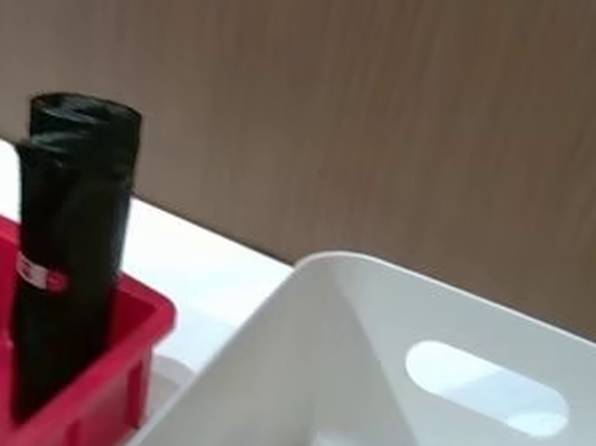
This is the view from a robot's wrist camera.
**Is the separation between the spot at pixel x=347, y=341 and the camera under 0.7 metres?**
yes

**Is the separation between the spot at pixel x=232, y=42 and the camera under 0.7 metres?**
yes

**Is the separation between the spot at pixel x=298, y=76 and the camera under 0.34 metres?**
no

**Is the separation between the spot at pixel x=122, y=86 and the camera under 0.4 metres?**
no

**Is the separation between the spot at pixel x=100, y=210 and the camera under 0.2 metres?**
no

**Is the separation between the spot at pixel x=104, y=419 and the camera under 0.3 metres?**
no

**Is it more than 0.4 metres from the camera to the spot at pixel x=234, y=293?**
yes

